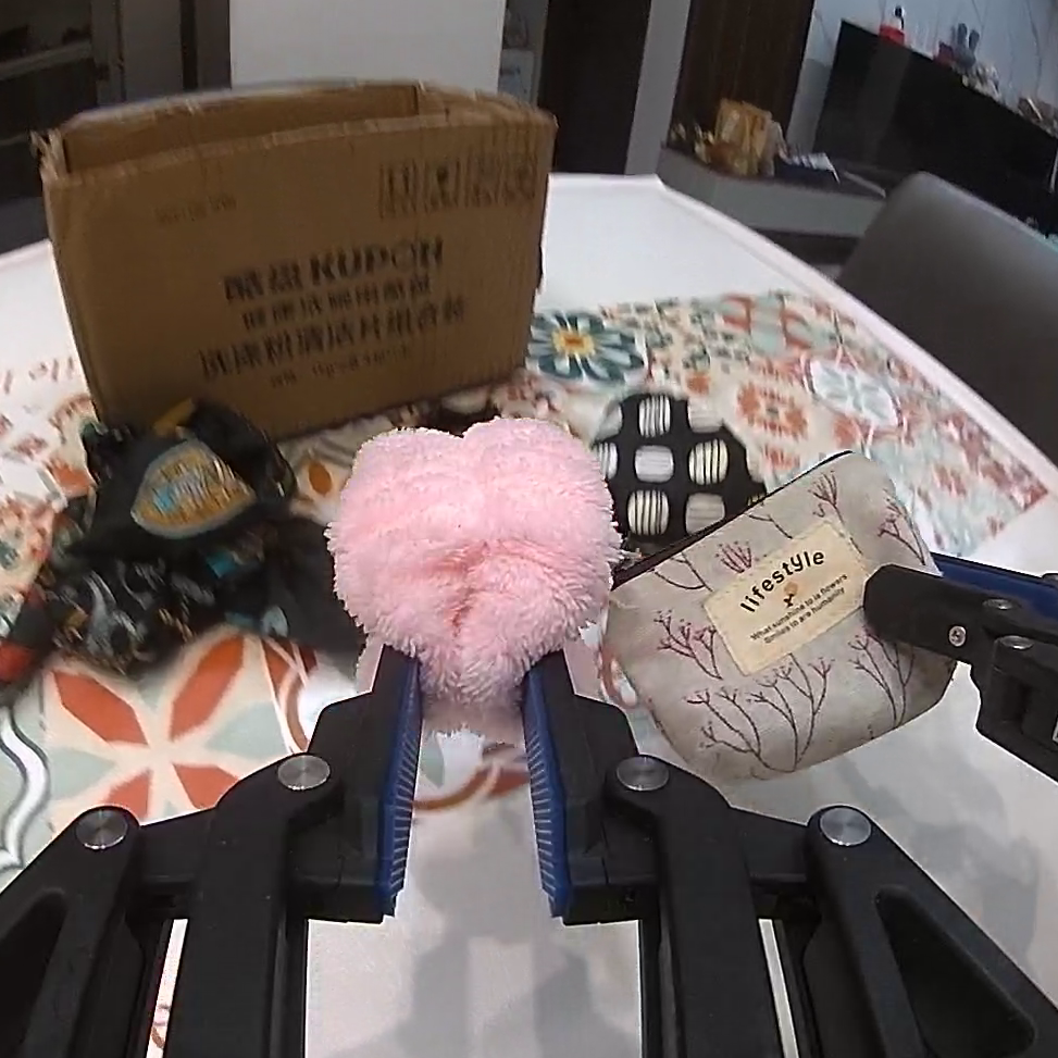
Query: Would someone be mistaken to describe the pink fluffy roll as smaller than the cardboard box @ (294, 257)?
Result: no
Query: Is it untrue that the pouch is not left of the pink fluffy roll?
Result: no
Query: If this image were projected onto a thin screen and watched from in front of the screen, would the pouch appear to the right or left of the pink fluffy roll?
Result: right
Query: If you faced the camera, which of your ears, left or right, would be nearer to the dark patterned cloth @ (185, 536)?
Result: right
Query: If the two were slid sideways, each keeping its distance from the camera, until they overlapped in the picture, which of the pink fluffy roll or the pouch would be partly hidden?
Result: the pouch
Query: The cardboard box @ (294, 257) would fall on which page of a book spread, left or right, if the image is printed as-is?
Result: left
